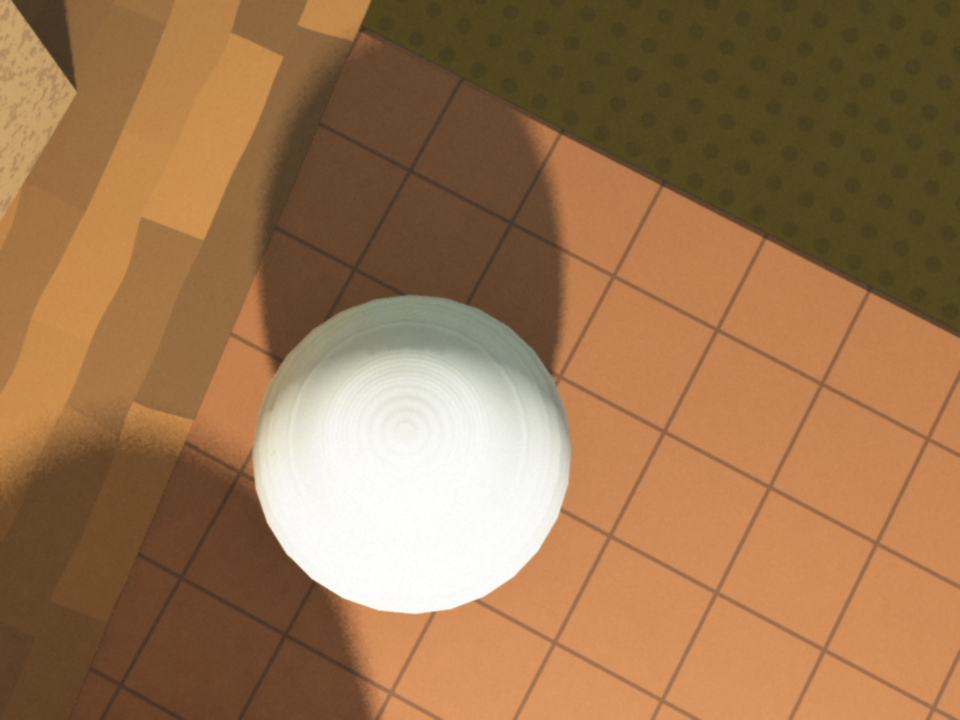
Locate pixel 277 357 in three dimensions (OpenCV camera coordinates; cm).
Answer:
(-4.0, -0.1, 32.8)

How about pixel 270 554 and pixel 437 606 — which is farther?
pixel 270 554

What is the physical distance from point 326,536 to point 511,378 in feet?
0.133

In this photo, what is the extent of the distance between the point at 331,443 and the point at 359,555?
2.0 centimetres

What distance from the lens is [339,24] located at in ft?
1.116

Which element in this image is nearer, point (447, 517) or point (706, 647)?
point (447, 517)

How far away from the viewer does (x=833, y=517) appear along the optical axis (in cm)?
32.3

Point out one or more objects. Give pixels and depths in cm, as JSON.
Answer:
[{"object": "ball", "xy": [411, 454], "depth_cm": 26.8}]

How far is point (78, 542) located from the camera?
321mm

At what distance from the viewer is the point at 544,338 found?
329 millimetres

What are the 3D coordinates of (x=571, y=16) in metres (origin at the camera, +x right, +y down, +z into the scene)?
(0.071, -0.266, 1.281)

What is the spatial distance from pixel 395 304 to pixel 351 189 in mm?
55

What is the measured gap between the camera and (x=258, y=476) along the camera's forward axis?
286 mm

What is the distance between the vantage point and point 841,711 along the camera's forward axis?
31.6cm

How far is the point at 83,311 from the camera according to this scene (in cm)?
32.9

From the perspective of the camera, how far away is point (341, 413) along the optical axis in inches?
10.68
